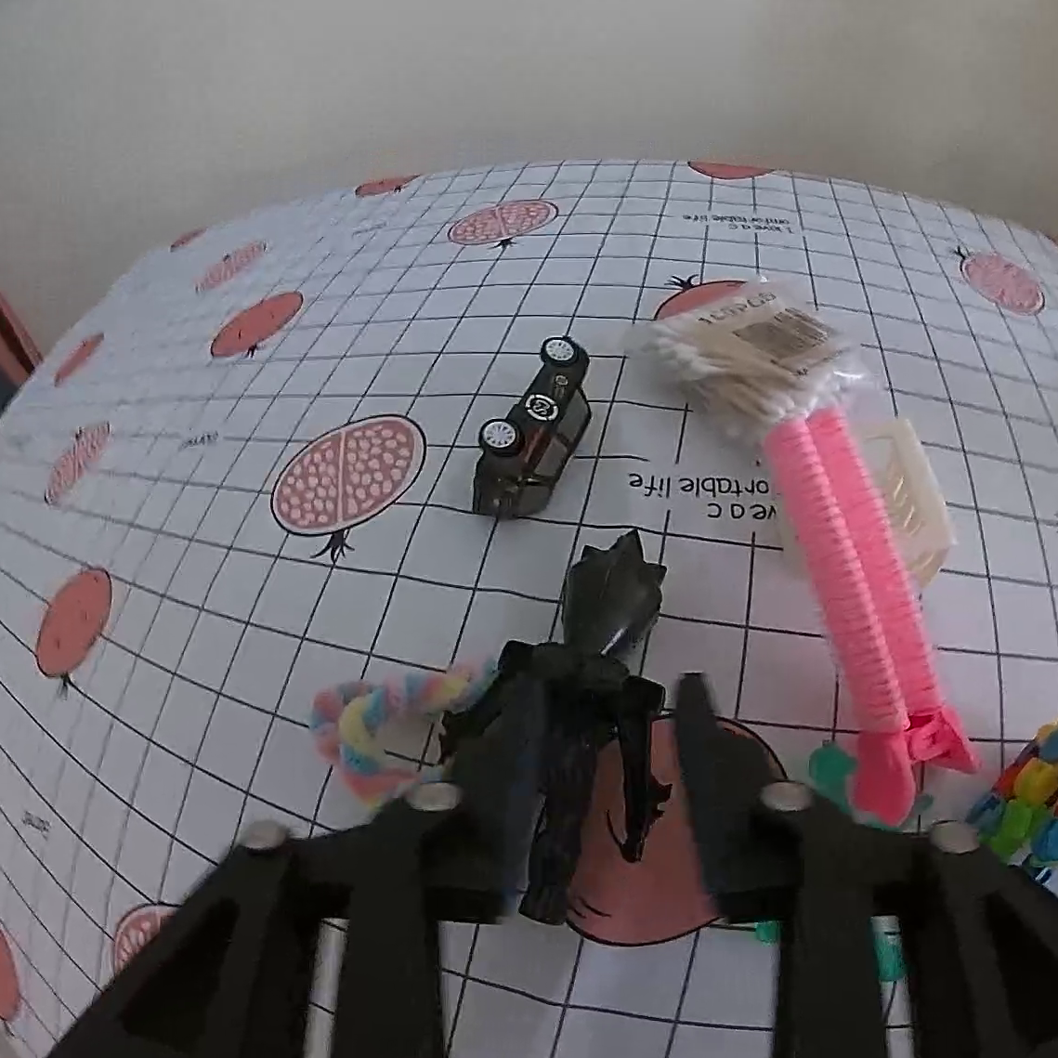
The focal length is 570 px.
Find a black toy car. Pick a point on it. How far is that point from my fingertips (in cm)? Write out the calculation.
Where the fingertips would meet: at (602, 694), depth ≈ 13.1 cm
Black toy car: at (536, 430), depth ≈ 18.0 cm
Forward = object depth - fingertip depth = 18.0 - 13.1 = 4.9 cm
Right of the fingertips ≈ -2.1 cm
Down from the fingertips ≈ -7.2 cm
Distance = √(forward² + right² + down²) = √(4.9² + (-2.1)² + (-7.2)²) = 9.0 cm
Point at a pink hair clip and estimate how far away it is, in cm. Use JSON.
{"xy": [855, 574], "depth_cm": 12.7}
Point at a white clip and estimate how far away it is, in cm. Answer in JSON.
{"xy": [912, 501], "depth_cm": 15.2}
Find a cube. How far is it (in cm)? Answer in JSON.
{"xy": [1051, 790], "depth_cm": 10.2}
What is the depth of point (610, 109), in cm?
39.3
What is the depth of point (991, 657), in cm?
15.2
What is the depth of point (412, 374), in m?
0.25
